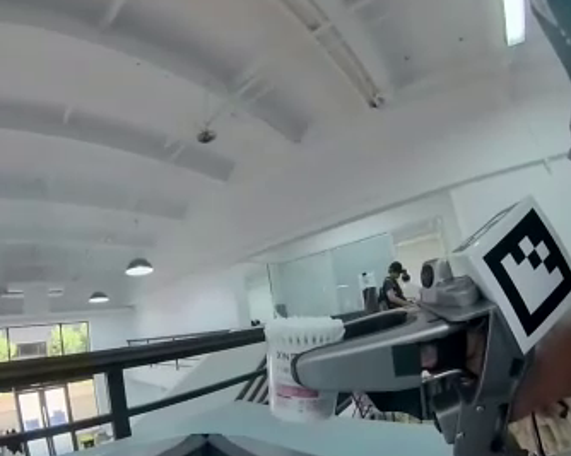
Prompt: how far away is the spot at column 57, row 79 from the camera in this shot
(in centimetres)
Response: 210.6

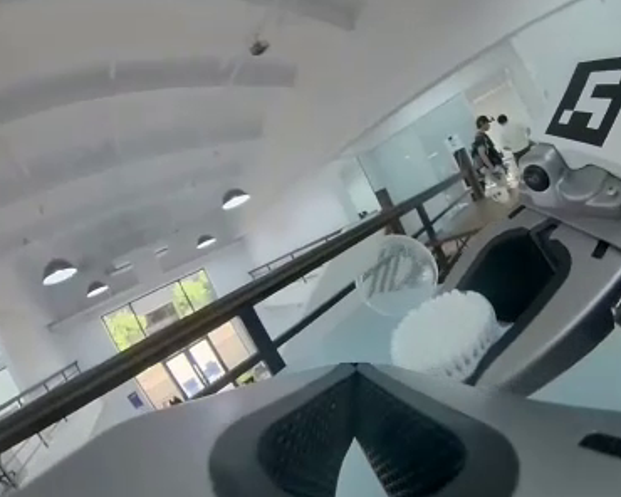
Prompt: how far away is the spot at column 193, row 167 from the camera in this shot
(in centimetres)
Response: 504.0

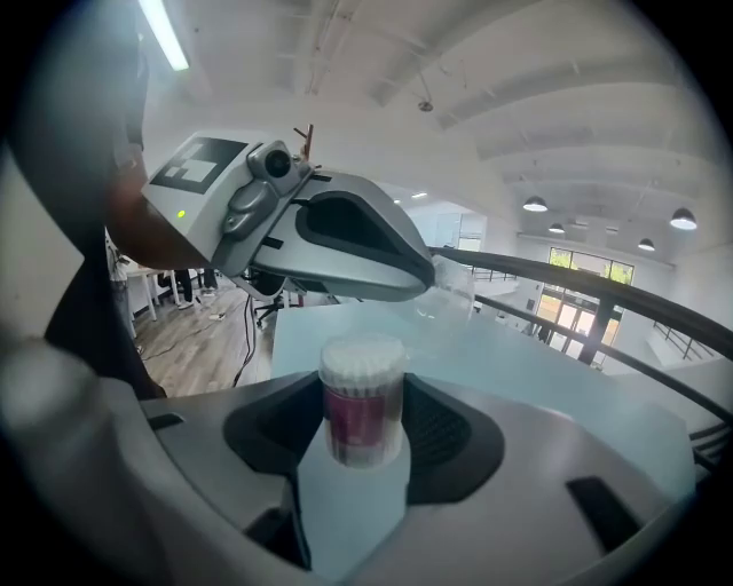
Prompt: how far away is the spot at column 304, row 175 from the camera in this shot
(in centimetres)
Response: 11.4

